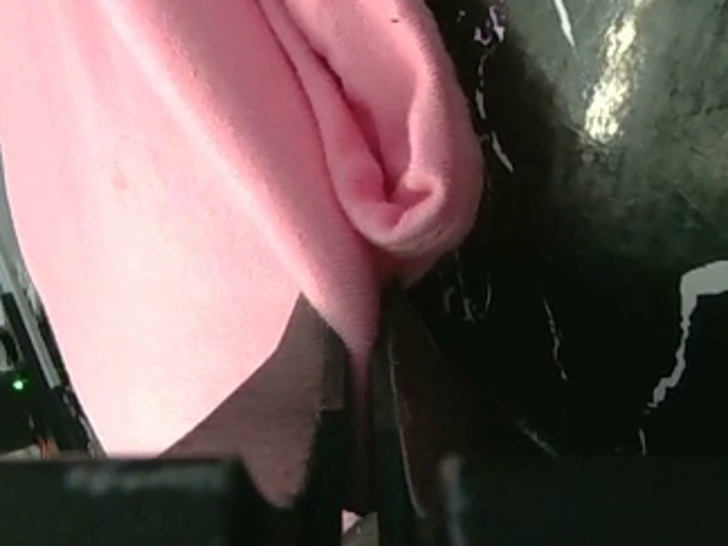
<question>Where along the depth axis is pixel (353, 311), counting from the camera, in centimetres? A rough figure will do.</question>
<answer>12</answer>
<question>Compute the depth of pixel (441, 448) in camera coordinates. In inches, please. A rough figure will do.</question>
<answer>3</answer>
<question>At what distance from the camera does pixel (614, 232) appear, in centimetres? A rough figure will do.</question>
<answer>10</answer>
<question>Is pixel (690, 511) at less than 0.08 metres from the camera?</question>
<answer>yes</answer>
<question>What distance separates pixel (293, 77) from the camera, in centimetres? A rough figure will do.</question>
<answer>13</answer>
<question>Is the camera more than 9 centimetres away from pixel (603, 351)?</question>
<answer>yes</answer>
